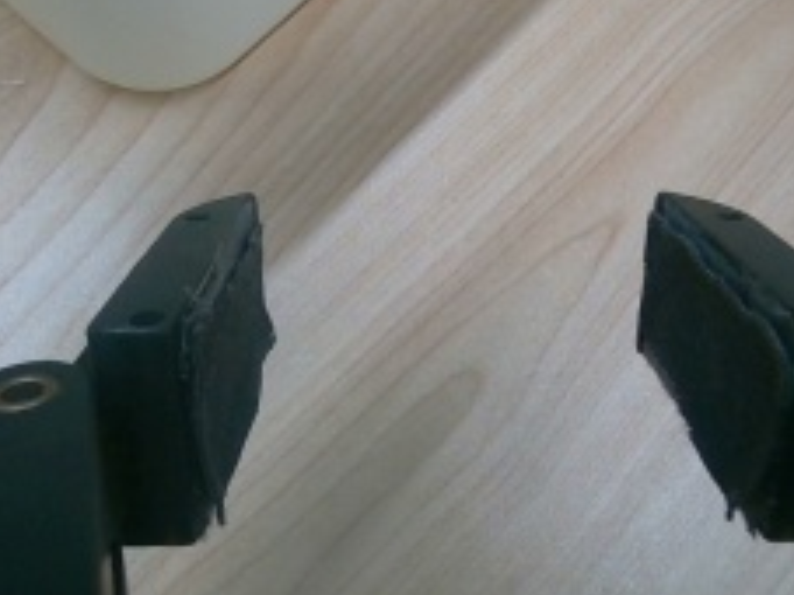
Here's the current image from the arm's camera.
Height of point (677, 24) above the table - 0.0 centimeters
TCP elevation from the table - 5.3 centimeters
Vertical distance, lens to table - 15.8 centimeters
